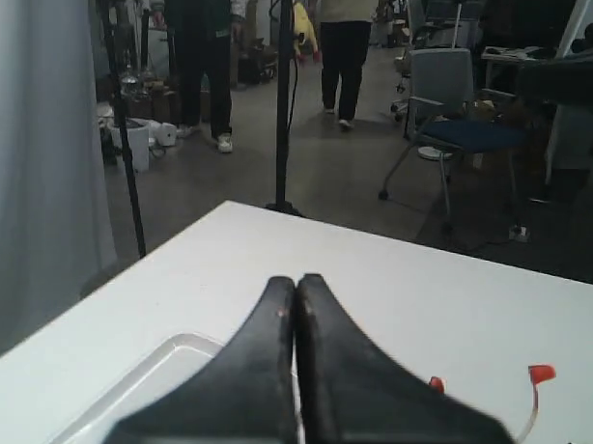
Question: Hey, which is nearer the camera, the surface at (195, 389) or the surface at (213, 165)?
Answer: The surface at (195, 389).

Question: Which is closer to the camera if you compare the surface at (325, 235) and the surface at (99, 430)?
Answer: The surface at (99, 430).

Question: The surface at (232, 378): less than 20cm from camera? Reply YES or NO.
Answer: YES.

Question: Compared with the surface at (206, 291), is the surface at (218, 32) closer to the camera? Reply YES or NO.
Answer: NO.

